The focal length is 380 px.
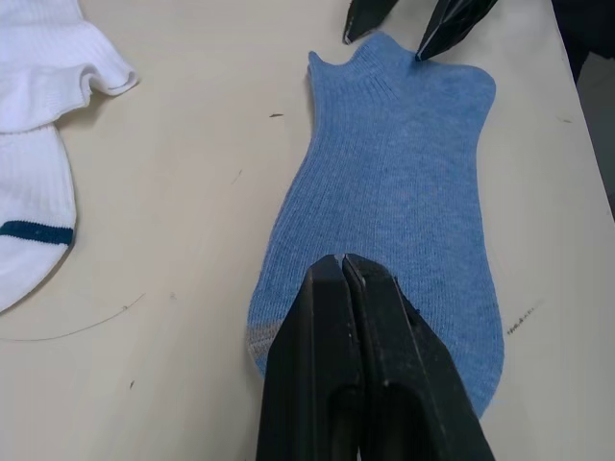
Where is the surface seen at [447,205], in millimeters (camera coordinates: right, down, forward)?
(58, -10, 158)

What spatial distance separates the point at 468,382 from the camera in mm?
114

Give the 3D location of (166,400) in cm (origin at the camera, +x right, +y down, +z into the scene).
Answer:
(-4.4, 5.3, 11.8)

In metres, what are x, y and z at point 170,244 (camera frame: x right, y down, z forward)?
(-0.055, 0.006, 0.154)

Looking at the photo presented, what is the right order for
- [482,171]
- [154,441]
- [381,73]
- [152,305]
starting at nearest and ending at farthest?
[154,441]
[152,305]
[482,171]
[381,73]

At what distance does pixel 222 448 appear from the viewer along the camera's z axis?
0.362 ft

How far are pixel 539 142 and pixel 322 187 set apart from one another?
121 mm

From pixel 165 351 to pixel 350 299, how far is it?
83mm

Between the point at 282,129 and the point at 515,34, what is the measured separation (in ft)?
0.634

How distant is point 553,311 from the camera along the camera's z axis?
0.136m

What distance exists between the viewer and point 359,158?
0.170 metres

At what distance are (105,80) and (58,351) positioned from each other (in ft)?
0.524

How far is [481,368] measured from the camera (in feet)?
0.389

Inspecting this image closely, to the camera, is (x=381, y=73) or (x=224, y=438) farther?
(x=381, y=73)

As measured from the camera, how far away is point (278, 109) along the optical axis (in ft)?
0.677

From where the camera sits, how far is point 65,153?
0.616 feet

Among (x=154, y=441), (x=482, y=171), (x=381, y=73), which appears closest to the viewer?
(x=154, y=441)

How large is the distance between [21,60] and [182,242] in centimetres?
17.0

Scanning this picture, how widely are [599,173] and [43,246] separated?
0.249m

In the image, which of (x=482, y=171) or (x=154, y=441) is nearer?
(x=154, y=441)

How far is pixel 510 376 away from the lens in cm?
12.1

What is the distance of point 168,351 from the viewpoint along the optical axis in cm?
12.7

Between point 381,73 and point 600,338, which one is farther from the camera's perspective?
point 381,73
